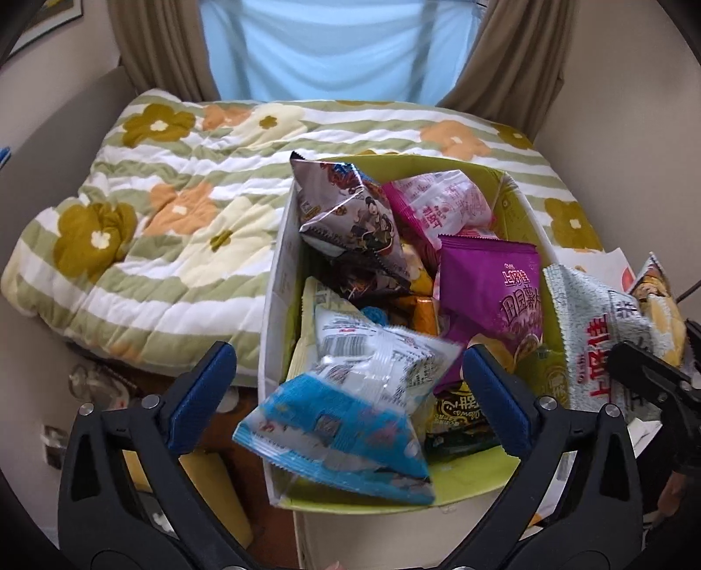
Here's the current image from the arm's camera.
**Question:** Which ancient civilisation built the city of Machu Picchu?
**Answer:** Machu Picchu was built by the Inca civilisation.

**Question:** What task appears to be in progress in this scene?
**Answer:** A gripper appears to be handling packaged snacks, either placing them into a box or taking them out of it.

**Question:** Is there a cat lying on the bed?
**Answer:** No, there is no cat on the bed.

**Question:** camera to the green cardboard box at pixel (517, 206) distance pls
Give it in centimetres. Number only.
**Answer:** 25.9

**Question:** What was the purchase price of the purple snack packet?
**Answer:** The photo cannot show its price.

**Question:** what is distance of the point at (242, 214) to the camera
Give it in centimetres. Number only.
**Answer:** 61.0

